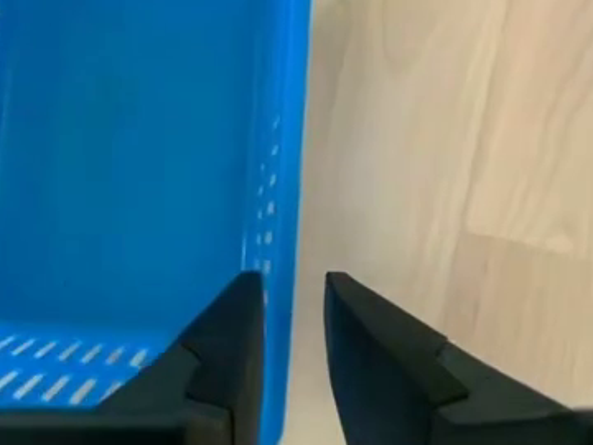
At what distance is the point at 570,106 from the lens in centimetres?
17.9

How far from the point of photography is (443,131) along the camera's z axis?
17.8 cm

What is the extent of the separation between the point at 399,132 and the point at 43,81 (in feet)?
0.393

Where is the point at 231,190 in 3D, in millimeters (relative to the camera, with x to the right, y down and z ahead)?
(-21, -10, 170)

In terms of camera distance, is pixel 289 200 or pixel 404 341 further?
pixel 289 200

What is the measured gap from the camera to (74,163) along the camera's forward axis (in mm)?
169

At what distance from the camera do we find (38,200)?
168mm

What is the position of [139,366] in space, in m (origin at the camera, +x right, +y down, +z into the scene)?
(-0.046, 0.042, 0.152)

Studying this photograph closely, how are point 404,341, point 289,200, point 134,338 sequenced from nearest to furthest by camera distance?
point 404,341 → point 289,200 → point 134,338

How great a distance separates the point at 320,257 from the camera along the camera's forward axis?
0.569 ft

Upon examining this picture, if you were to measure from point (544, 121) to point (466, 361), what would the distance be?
13.1 centimetres

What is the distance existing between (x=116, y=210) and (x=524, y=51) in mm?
143

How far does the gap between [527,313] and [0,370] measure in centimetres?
15.6

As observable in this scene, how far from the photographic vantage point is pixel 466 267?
0.570 ft

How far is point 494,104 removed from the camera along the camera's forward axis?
0.179 m

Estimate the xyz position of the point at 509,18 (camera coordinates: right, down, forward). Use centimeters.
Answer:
(7.0, -6.7, 18.1)

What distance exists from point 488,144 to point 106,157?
0.407 feet

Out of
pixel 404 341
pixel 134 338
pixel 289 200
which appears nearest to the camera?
pixel 404 341

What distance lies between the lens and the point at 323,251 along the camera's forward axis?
0.174m

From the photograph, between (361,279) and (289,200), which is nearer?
(289,200)

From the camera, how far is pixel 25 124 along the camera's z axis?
0.555 ft

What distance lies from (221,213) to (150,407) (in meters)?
0.116

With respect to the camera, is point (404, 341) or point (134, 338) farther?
point (134, 338)
